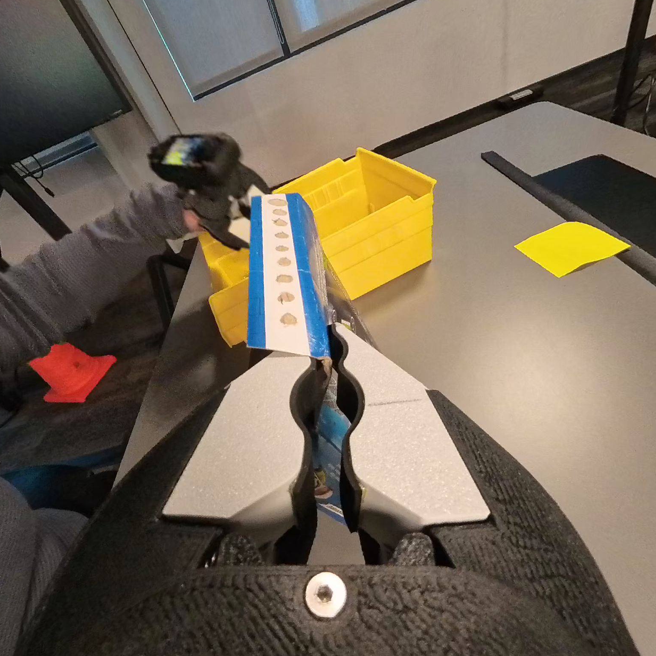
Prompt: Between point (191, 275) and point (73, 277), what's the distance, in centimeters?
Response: 23.8

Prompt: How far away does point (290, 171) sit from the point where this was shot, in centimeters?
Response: 284.8

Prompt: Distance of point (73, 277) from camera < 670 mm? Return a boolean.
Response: True

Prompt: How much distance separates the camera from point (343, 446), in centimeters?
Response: 7.7

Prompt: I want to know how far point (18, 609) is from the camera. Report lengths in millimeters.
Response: 250

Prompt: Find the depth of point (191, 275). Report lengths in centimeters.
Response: 67.3

